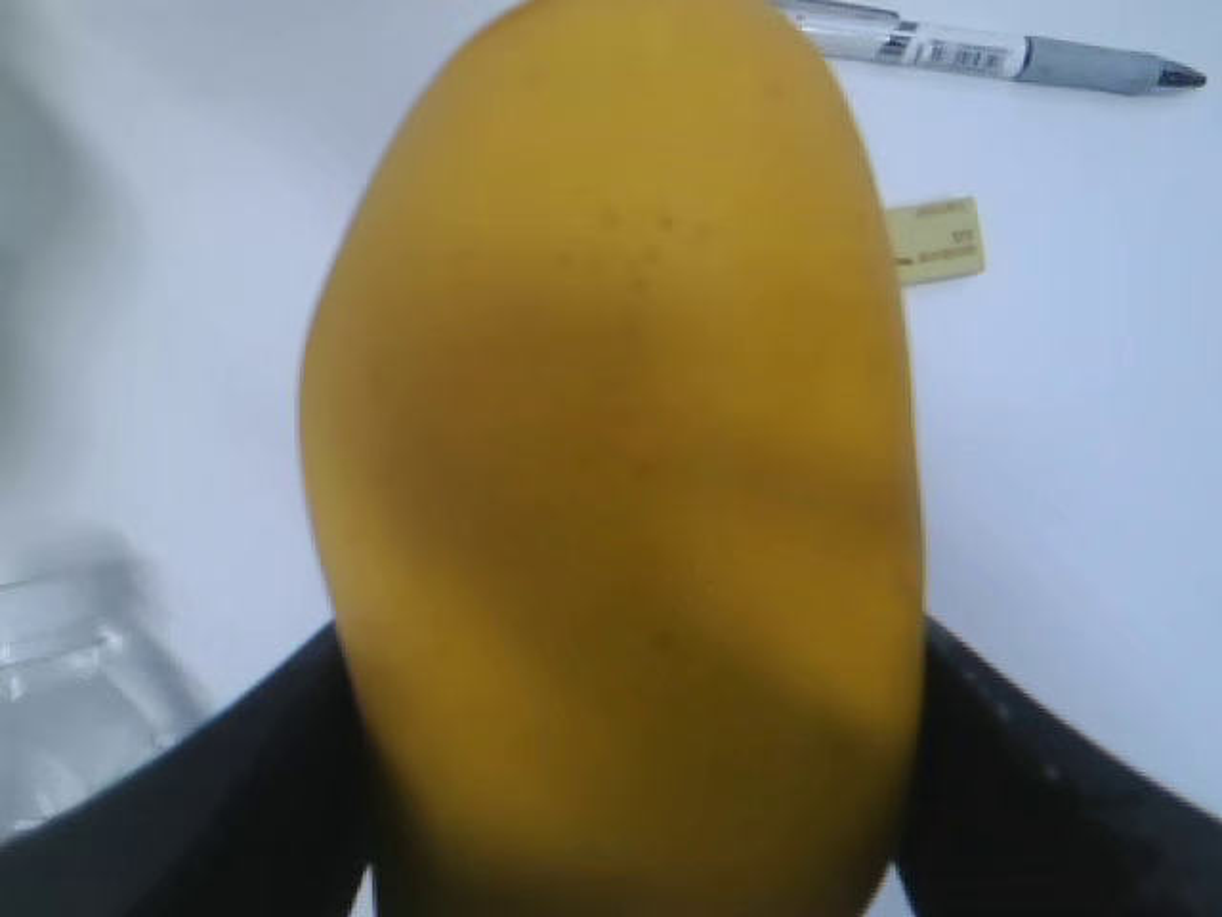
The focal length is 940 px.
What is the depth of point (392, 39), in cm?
25.8
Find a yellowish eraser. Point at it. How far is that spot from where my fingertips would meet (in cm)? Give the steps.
Where the fingertips would meet: at (632, 702), depth ≈ 12.0 cm
Yellowish eraser: at (936, 237), depth ≈ 25.5 cm
Ahead = object depth - fingertip depth = 25.5 - 12.0 = 13.5 cm
Right of the fingertips ≈ 8.5 cm
Down from the fingertips ≈ -8.6 cm
Straight-line distance = √(ahead² + right² + down²) = √(13.5² + 8.5² + (-8.6)²) = 18.1 cm
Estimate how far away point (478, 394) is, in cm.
7.9
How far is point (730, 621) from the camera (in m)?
0.08
